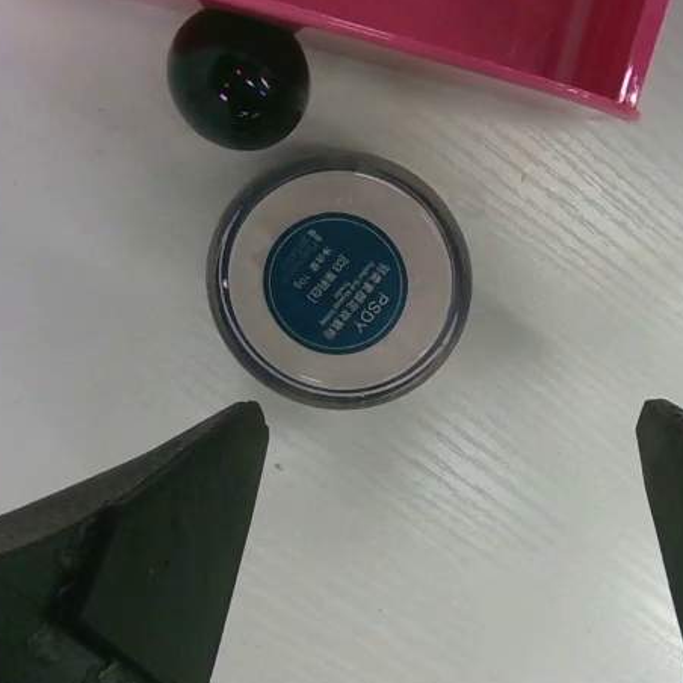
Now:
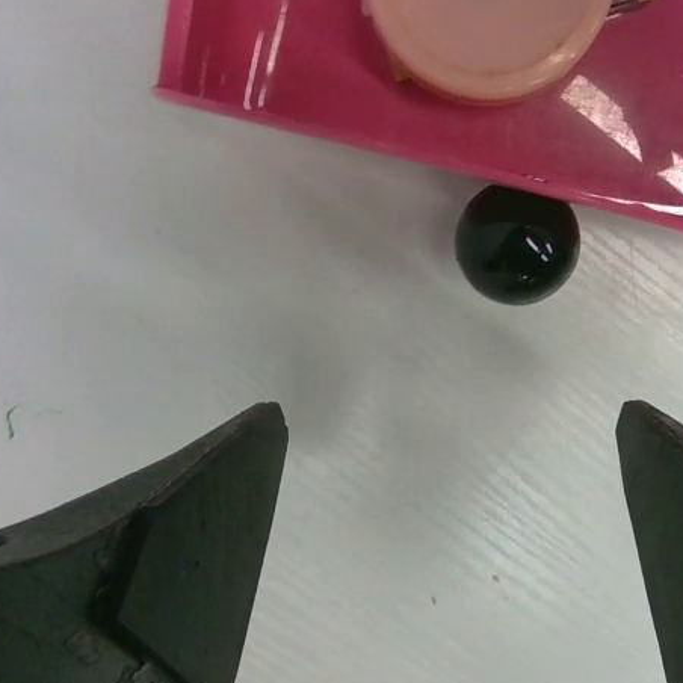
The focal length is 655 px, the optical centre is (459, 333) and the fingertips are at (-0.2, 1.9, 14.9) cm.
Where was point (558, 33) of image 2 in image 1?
out of view
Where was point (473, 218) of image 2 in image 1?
[180, 48]
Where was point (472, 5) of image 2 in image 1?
out of view
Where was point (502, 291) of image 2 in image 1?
[230, 135]
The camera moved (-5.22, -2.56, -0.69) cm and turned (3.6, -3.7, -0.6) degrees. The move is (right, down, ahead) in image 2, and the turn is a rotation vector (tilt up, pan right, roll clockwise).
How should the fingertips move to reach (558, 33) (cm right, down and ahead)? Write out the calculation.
Same point in image 1: out of view, so can't triangulate
Depth by eye ≈ 14.1 cm
Right of the camera = (x − centre x) × depth / focal length = (558 − 459) × 14.1 / 655 = 2.1 cm
Down from the camera = (y − centre y) × depth / focal length = (33 − 333) × 14.1 / 655 = -6.5 cm
Offset = (right, down, depth) − fingertips = (2.1, -6.5, 14.1) − (-0.2, 1.9, 14.9) = (2.3, -8.4, -0.8) cm
Is that point where the fingertips would close? no
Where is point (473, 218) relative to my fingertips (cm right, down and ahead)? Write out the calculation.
Same point in image 1: (180, 48)
Lens distortion: small
Without the rotation = (180, 48) rotated by (-3.6, 3.7, 0.6) degrees = (237, 99)
Shift in x = 237 − 473 = -236 px
Pixels from centre = 237 − 459 = -222 px
Depth = (focal length × move right − pixels from centre × move ahead) / shift = (655 × (-5.22) − (-222) × (-0.69)) / (-236) = (-3419.1 − 153.18) / (-236) = -3572.28 / (-236) = 15.1 cm
Right of the camera = (x − centre x) × depth / focal length = (473 − 459) × 15.1 / 655 = 0.3 cm
Down from the camera = (y − centre y) × depth / focal length = (218 − 333) × 15.1 / 655 = -2.7 cm
Offset = (right, down, depth) − fingertips = (0.3, -2.7, 15.1) − (-0.2, 1.9, 14.9) = (0.5, -4.6, 0.2) cm
Is that point where the fingertips would close? no
